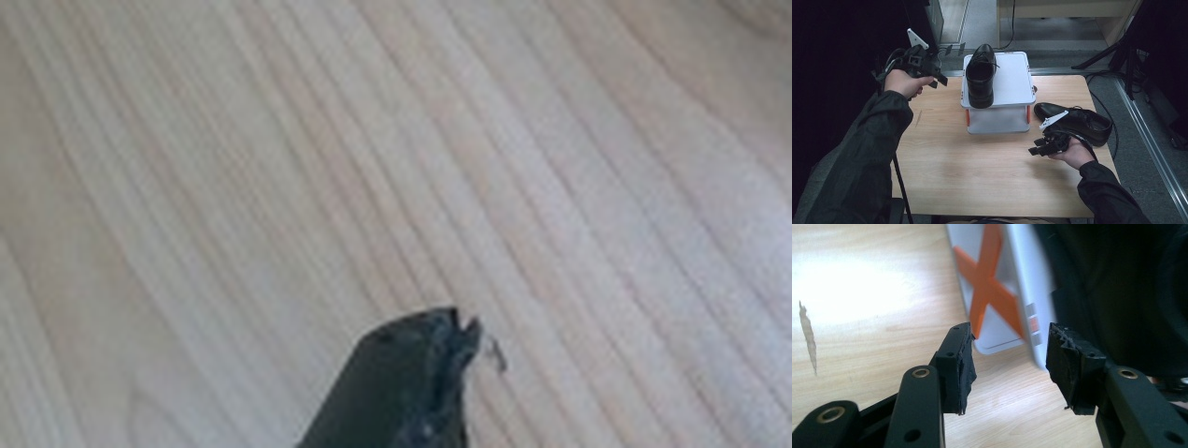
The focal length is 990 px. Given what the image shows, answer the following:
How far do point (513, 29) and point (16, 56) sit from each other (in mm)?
114

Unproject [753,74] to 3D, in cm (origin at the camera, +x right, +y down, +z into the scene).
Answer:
(6.0, -2.6, 16.2)

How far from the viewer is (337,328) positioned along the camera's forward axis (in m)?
0.18

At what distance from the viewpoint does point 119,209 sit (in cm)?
20.7

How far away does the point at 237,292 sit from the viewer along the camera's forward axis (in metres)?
0.19

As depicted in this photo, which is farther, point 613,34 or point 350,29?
point 350,29

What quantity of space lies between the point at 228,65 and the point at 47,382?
71 mm

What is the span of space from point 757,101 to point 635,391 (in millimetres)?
53

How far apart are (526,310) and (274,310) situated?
0.05m

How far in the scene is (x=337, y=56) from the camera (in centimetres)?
20.0

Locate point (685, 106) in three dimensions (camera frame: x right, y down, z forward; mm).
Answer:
(49, -20, 165)

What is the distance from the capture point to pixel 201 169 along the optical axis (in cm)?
20.2

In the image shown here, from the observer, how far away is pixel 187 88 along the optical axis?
212 mm

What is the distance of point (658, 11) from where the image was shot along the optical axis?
174 millimetres

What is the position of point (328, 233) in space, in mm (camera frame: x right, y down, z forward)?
(-11, 2, 185)

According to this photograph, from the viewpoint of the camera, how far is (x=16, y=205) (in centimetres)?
21.9

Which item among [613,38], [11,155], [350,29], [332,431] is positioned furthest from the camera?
[11,155]

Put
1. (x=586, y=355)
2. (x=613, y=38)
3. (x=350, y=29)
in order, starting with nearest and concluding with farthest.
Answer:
1. (x=586, y=355)
2. (x=613, y=38)
3. (x=350, y=29)

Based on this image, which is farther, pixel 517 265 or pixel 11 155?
pixel 11 155

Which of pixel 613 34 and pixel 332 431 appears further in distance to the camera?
pixel 613 34

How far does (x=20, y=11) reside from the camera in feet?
0.79

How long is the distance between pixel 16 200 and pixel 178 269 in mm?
45

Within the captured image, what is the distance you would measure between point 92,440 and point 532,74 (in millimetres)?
104
